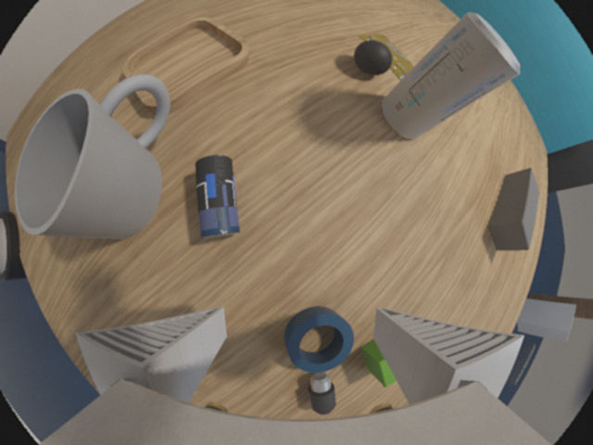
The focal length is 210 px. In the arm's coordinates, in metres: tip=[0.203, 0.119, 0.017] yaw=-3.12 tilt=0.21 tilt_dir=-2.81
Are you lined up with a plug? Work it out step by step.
Plug: pixel (321, 393)
Going straight down, the gripper lands at: (286, 301)
Gap right in the picture ≈ 0.024 m
Gap up in the picture ≈ -0.078 m
Picture right, in the arm's axes = (cos(yaw), sin(yaw)) = (cos(-3.12), sin(-3.12)) = (-1.000, -0.022)
Picture up, in the arm's axes = (-sin(yaw), cos(yaw)) = (0.022, -1.000)
Move = gap right × picture right + gap up × picture up = 0.024 × (-1.000, -0.022) + (-0.078) × (0.022, -1.000) = (-0.026, 0.077) m
Goal = tip + move = (0.203, 0.119) + (-0.026, 0.077) = (0.177, 0.196) m
Distance to move = √((-0.026)² + 0.077²) = 0.081 m
Lined up (within 0.02 m)? 0.081 ≥ 0.02, so no
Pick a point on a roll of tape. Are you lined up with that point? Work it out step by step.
Roll of tape: pixel (323, 355)
Going straight down, the gripper lands at: (286, 301)
Gap right in the picture ≈ 0.027 m
Gap up in the picture ≈ -0.045 m
Picture right, in the arm's axes = (cos(yaw), sin(yaw)) = (cos(-3.12), sin(-3.12)) = (-1.000, -0.022)
Picture up, in the arm's axes = (-sin(yaw), cos(yaw)) = (0.022, -1.000)
Move = gap right × picture right + gap up × picture up = 0.027 × (-1.000, -0.022) + (-0.045) × (0.022, -1.000) = (-0.028, 0.044) m
Goal = tip + move = (0.203, 0.119) + (-0.028, 0.044) = (0.175, 0.163) m
Distance to move = √((-0.028)² + 0.044²) = 0.052 m
Lined up (within 0.02 m)? 0.052 ≥ 0.02, so no
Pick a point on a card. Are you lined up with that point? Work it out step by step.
Card: pixel (398, 57)
Going straight down, the gripper lands at: (286, 301)
Gap right in the picture ≈ 0.143 m
Gap up in the picture ≈ 0.276 m
Picture right, in the arm's axes = (cos(yaw), sin(yaw)) = (cos(-3.12), sin(-3.12)) = (-1.000, -0.022)
Picture up, in the arm's axes = (-sin(yaw), cos(yaw)) = (0.022, -1.000)
Move = gap right × picture right + gap up × picture up = 0.143 × (-1.000, -0.022) + 0.276 × (0.022, -1.000) = (-0.137, -0.279) m
Goal = tip + move = (0.203, 0.119) + (-0.137, -0.279) = (0.066, -0.160) m
Distance to move = √((-0.137)² + (-0.279)²) = 0.311 m
Lined up (within 0.02 m)? 0.311 ≥ 0.02, so no
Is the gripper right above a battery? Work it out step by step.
Battery: pixel (216, 197)
Going straight down, the gripper lands at: (286, 301)
Gap right in the picture ≈ -0.045 m
Gap up in the picture ≈ 0.070 m
Picture right, in the arm's axes = (cos(yaw), sin(yaw)) = (cos(-3.12), sin(-3.12)) = (-1.000, -0.022)
Picture up, in the arm's axes = (-sin(yaw), cos(yaw)) = (0.022, -1.000)
Move = gap right × picture right + gap up × picture up = -0.045 × (-1.000, -0.022) + 0.070 × (0.022, -1.000) = (0.047, -0.069) m
Goal = tip + move = (0.203, 0.119) + (0.047, -0.069) = (0.250, 0.050) m
Distance to move = √(0.047² + (-0.069)²) = 0.083 m
Lined up (within 0.02 m)? 0.083 ≥ 0.02, so no
